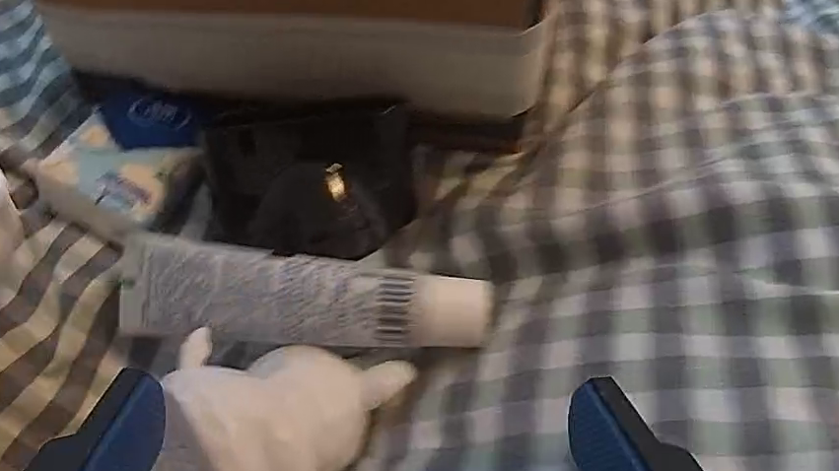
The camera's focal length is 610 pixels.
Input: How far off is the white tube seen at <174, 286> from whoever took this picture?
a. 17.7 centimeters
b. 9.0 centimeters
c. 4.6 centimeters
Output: a.
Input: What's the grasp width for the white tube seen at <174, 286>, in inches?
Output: 1.0 inches
